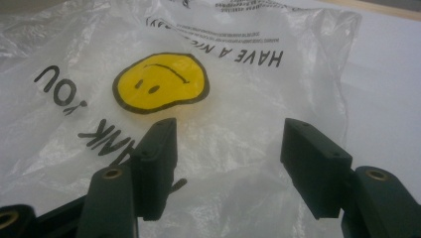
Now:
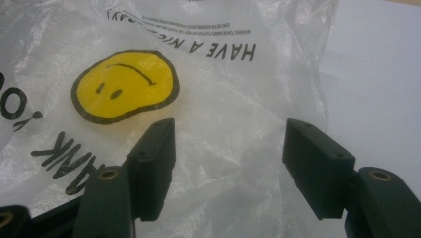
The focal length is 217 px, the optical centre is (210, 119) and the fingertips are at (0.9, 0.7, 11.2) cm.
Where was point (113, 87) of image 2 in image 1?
[151, 83]
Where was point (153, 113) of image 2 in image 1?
[187, 106]
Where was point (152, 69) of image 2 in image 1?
[186, 70]
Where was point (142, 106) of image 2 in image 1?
[177, 100]
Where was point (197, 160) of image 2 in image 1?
[226, 148]
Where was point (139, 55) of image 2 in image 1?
[174, 57]
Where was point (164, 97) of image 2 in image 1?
[197, 94]
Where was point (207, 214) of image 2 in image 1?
[231, 196]
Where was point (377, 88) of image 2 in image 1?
[398, 99]
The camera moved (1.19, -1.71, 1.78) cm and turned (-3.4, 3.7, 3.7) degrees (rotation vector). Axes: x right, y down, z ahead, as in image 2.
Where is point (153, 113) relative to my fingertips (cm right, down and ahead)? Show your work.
Same point in image 1: (187, 106)
Lens distortion: small
Corrected for the turn = (187, 106) rotated by (3.4, -3.7, -3.7) degrees = (171, 95)
Disparity in x = 171 - 153 = 18 px
Pixels from centre = 171 - 210 = -39 px
Depth = (focal length × move right - pixels from centre × move ahead) / disparity = (217 × 1.19 - (-39) × 1.78) / 18 = (258.23 - (-69.42)) / 18 = 327.65 / 18 = 18.2 cm
Right of the camera = (x - centre x) × depth / focal length = (153 - 210) × 18.2 / 217 = -4.8 cm
Down from the camera = (y - centre y) × depth / focal length = (113 - 119) × 18.2 / 217 = -0.5 cm
From the fingertips = (right, down, depth) - fingertips = (-4.8, -0.5, 18.2) - (0.9, 0.7, 11.2) = (-5.7, -1.2, 7.0) cm
Is that point where the fingertips would close? no
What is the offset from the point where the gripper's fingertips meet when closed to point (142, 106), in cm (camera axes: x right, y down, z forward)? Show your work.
Same point in image 1: (177, 100)
Lens distortion: small
Corrected for the turn = (177, 100) rotated by (3.4, -3.7, -3.7) degrees = (161, 89)
Disparity in x = 161 - 142 = 19 px
Pixels from centre = 161 - 210 = -49 px
Depth = (focal length × move right - pixels from centre × move ahead) / disparity = (217 × 1.19 - (-49) × 1.78) / 19 = (258.23 - (-87.22)) / 19 = 345.45 / 19 = 18.2 cm
Right of the camera = (x - centre x) × depth / focal length = (142 - 210) × 18.2 / 217 = -5.7 cm
Down from the camera = (y - centre y) × depth / focal length = (106 - 119) × 18.2 / 217 = -1.1 cm
From the fingertips = (right, down, depth) - fingertips = (-5.7, -1.1, 18.2) - (0.9, 0.7, 11.2) = (-6.6, -1.8, 7.0) cm
Is that point where the fingertips would close? no
